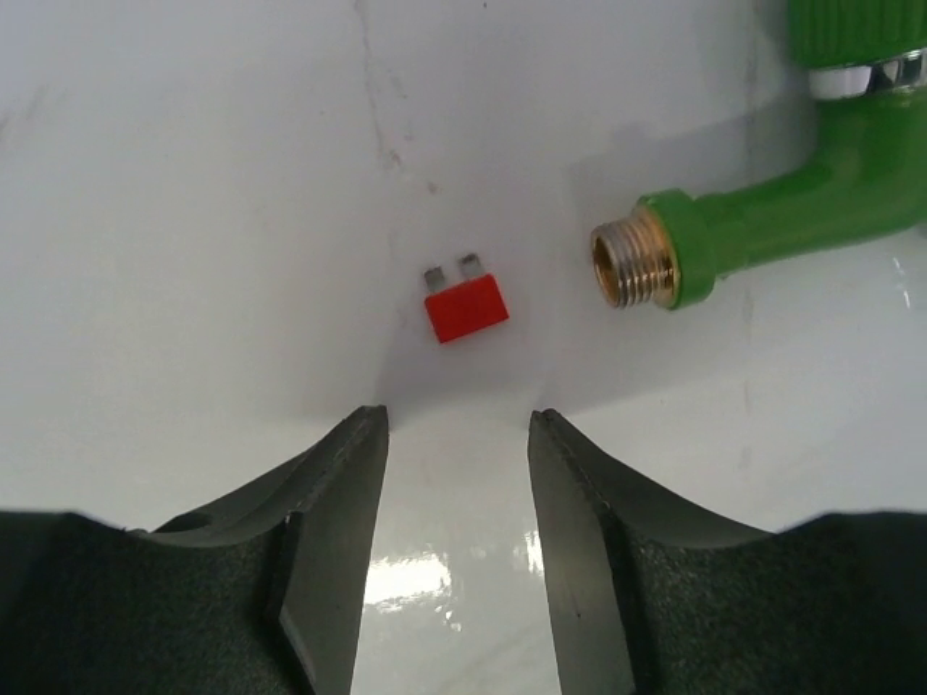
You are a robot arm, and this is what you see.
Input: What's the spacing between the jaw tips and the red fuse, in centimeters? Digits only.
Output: 3.0
